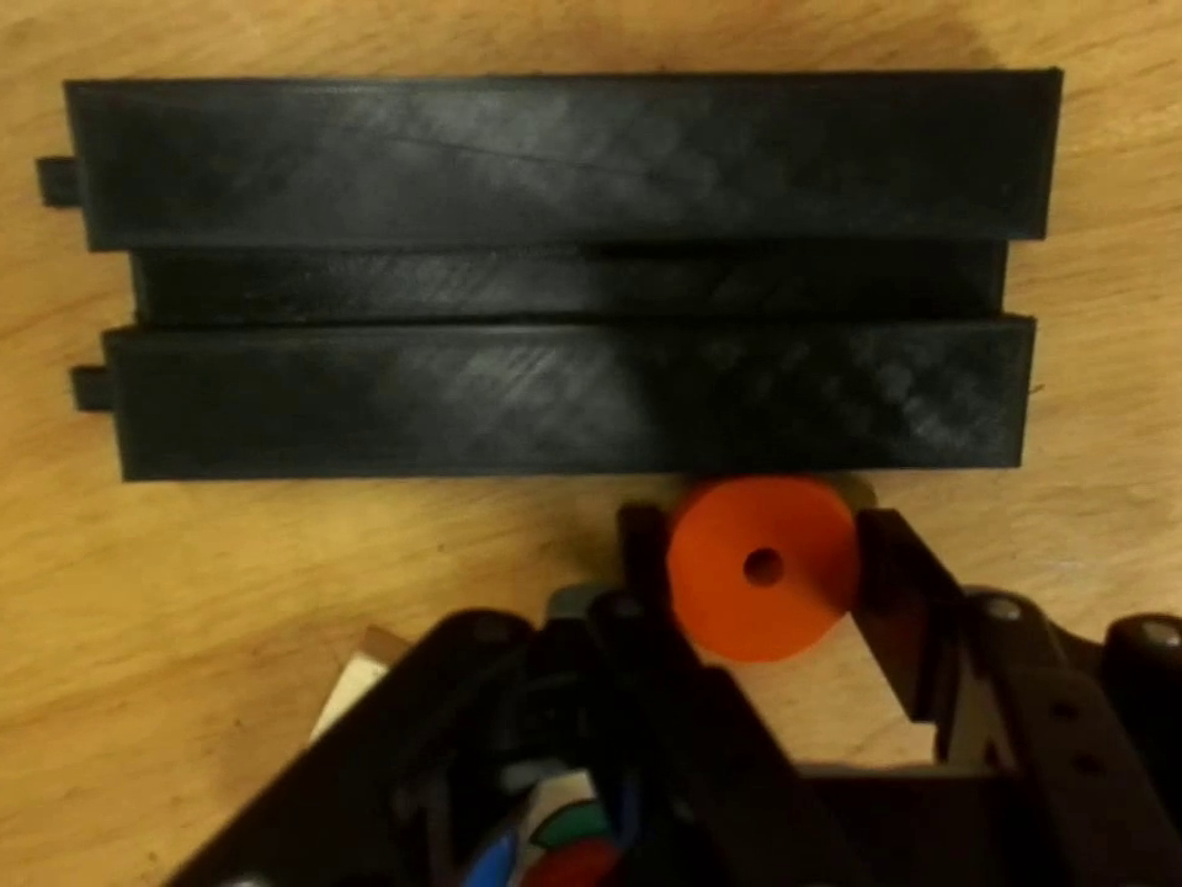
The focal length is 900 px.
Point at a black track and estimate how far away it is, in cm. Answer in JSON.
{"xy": [570, 277], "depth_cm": 15.3}
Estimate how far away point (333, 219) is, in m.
0.14
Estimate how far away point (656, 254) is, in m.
0.15
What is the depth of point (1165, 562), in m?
0.17
